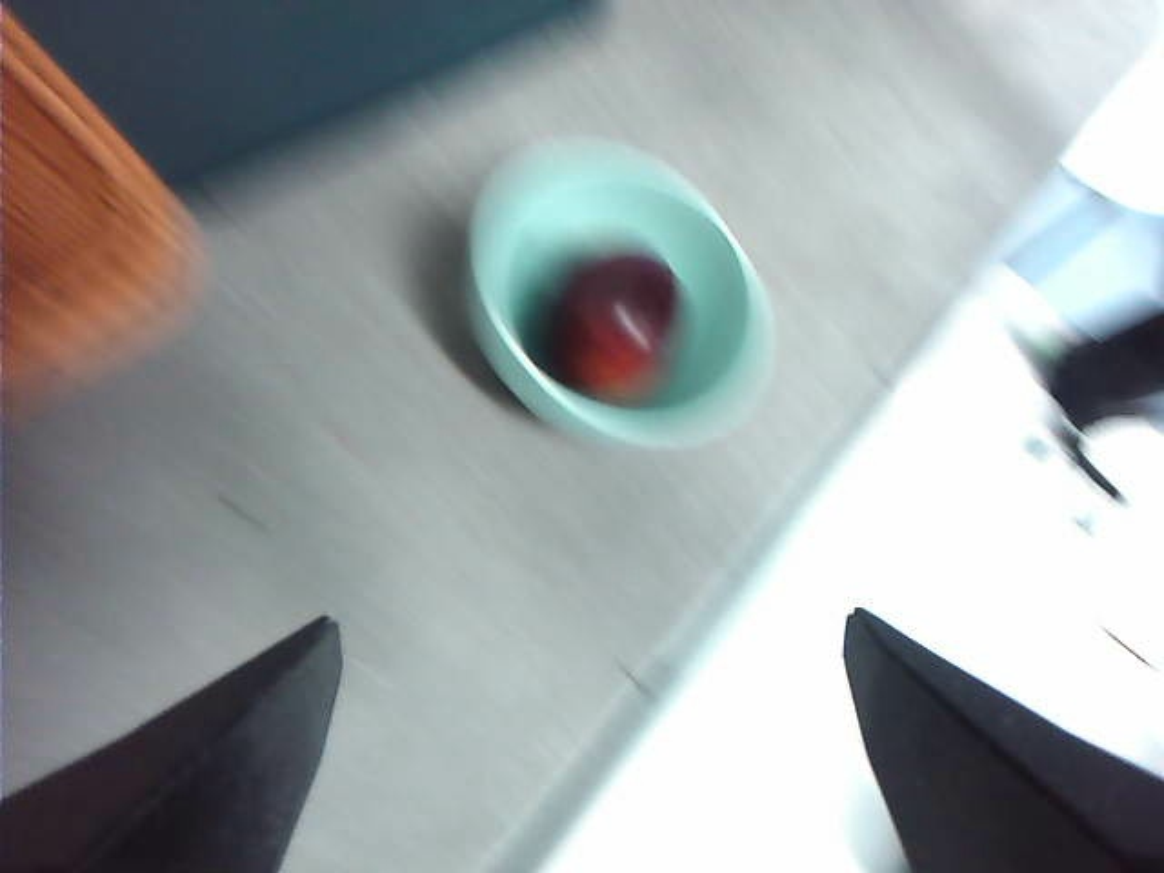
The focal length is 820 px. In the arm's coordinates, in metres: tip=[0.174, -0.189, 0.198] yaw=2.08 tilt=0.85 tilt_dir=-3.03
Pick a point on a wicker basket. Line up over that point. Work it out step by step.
Wicker basket: at (99, 240)
Going straight down, the gripper lands at: (378, 729)
Offset right in the picture ≈ -0.104 m
Offset up in the picture ≈ 0.130 m
Picture right, in the arm's axes = (cos(yaw), sin(yaw)) = (cos(2.08), sin(2.08)) = (-0.487, 0.873)
Picture up, in the arm's axes = (-sin(yaw), cos(yaw)) = (-0.873, -0.487)
Move = offset right × picture right + offset up × picture up = -0.104 × (-0.487, 0.873) + 0.130 × (-0.873, -0.487) = (-0.063, -0.154) m
New position = tip + move = (0.174, -0.189) + (-0.063, -0.154) = (0.111, -0.343) m
Length of the move = √((-0.063)² + (-0.154)²) = 0.166 m
Lined up before the move (within 0.02 m)? 0.166 ≥ 0.02, so no
